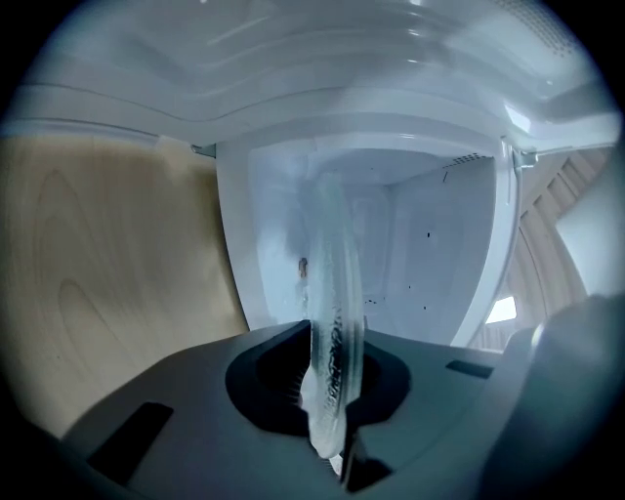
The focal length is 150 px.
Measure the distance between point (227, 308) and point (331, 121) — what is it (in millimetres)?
182

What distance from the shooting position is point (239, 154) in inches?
3.52

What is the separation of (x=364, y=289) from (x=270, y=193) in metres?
0.328

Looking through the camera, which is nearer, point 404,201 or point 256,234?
point 256,234

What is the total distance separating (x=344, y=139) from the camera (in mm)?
81

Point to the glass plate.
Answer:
(331, 284)

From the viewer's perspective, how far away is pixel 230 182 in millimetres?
98

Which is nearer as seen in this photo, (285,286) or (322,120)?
(322,120)

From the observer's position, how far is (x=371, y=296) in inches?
14.32

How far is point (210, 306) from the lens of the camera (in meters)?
0.115

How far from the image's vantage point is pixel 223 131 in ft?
0.232

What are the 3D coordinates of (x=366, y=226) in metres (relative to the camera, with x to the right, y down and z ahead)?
(0.120, -0.053, 0.316)

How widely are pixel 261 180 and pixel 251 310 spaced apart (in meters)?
0.118

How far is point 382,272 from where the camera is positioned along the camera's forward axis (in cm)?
34.5

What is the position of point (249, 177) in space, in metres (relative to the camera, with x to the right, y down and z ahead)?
(-0.046, -0.053, 0.098)

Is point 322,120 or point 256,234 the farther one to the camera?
point 256,234

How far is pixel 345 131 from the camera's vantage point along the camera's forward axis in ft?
0.246

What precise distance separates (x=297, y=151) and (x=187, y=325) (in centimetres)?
15.8
